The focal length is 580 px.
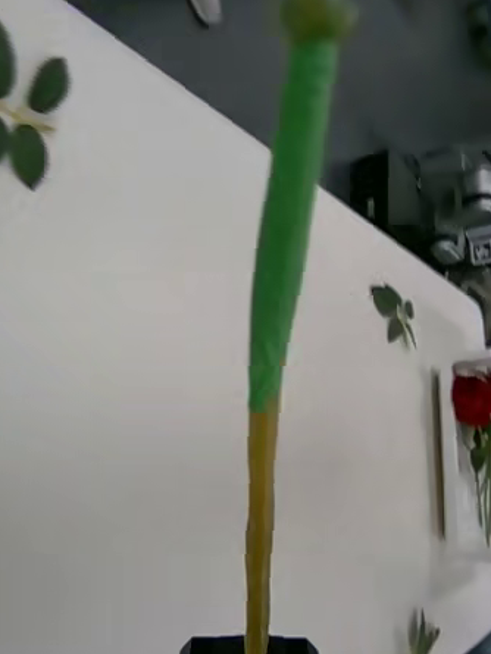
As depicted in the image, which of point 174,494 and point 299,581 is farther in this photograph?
point 299,581

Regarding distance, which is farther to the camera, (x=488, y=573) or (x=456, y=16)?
(x=456, y=16)

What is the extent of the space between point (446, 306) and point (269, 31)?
1.554m

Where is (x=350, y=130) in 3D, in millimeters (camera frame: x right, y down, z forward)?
(490, -915, 2744)

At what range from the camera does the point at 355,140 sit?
2.776 m

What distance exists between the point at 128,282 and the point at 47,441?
155 mm

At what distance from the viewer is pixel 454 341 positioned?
119.7 centimetres

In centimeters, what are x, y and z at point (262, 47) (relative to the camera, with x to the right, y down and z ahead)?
(6.3, -102.4, 218.1)

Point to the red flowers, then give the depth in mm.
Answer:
[487, 404], 996 mm

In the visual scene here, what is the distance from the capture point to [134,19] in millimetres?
1656

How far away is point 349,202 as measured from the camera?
2.622m

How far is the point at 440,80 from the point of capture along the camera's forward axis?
4.018 meters

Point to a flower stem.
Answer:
[281,335]

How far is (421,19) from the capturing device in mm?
3826

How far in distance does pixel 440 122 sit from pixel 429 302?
3198mm

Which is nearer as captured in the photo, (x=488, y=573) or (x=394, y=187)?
(x=488, y=573)

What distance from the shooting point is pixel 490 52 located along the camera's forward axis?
17.471 ft

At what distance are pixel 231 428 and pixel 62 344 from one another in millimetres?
209

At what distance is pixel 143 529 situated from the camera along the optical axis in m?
0.470
